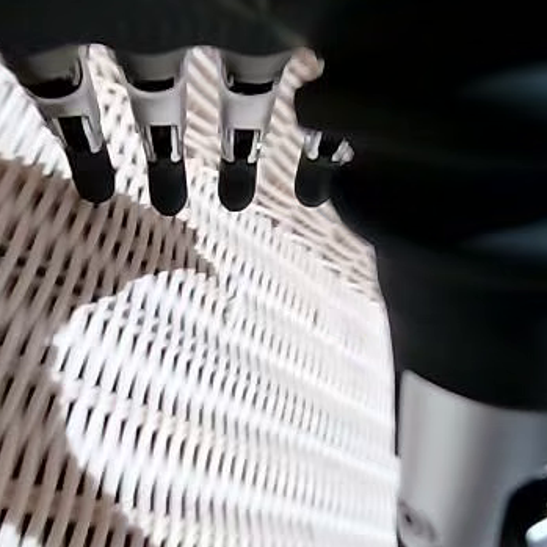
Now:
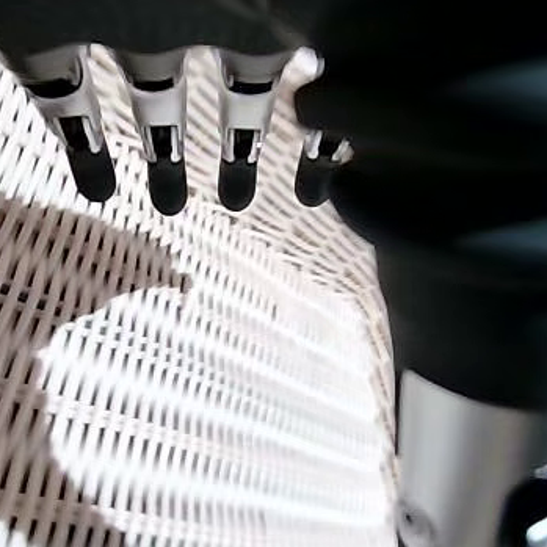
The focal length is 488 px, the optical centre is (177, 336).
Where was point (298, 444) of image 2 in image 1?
[326, 449]
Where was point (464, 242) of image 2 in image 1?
on the gripper
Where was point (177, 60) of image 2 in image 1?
on the gripper
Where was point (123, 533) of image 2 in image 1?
[146, 538]
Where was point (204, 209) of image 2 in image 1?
hidden
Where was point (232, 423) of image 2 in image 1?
[259, 423]
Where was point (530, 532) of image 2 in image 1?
on the gripper
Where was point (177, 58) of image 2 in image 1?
on the gripper
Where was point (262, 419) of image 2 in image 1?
[289, 420]
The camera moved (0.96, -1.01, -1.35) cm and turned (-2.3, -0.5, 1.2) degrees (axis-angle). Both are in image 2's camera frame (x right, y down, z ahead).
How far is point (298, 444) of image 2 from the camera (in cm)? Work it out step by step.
In image 1: (326, 449)
Lens distortion: small
Corrected for the turn = (326, 449) rotated by (2.3, 0.5, -1.2) degrees = (332, 426)
Parallax in x = 332 - 298 = 34 px
Pixels from centre = 332 - 177 = 155 px
Depth = (focal length * move right - pixels from centre * move ahead) / parallax = (488 * 0.96 - 155 * (-1.35)) / 34 = (468.48 - (-209.25)) / 34 = 677.73 / 34 = 19.9 cm
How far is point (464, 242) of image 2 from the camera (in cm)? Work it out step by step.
In image 1: it moves with the camera, so can't triangulate
Estimated depth ≈ 4.9 cm
